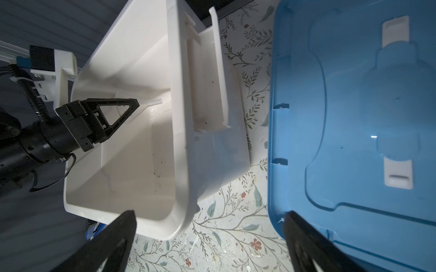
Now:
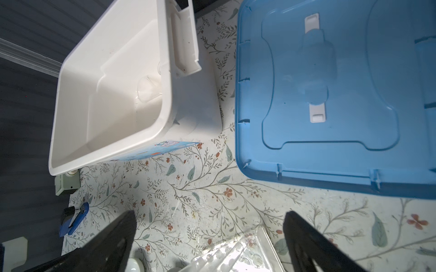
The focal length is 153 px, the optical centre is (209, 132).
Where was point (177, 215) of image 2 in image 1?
[195, 252]
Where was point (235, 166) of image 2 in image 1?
[265, 215]
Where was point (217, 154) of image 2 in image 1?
[243, 194]
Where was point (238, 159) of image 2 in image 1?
[270, 209]
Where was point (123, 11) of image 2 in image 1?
[130, 28]
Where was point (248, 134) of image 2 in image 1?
[285, 179]
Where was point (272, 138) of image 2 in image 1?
[320, 193]
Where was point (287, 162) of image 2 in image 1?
[342, 232]
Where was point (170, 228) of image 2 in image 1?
[188, 263]
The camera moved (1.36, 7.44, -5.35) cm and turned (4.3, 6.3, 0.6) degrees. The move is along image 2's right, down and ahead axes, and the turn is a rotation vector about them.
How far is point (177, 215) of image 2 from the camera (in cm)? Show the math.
In image 1: (195, 252)
Lens distortion: small, but non-square pixels can throw off triangulation
Estimated depth ≈ 33.3 cm
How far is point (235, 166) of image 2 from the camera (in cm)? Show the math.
In image 1: (265, 215)
Lens distortion: small, but non-square pixels can throw off triangulation
Estimated depth ≈ 28.2 cm
